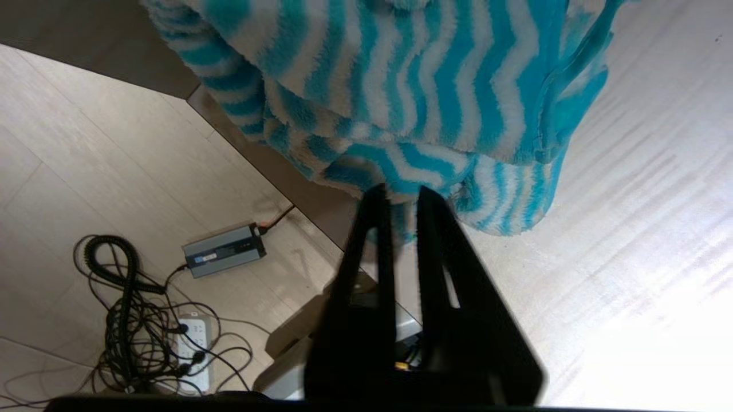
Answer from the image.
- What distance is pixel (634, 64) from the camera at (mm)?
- 235 mm
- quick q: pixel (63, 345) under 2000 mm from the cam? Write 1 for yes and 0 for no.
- 1
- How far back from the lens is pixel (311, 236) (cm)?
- 95.4 cm
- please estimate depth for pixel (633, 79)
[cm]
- 23.6 cm
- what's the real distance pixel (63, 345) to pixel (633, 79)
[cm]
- 143.1 cm
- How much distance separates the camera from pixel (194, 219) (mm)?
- 960 mm
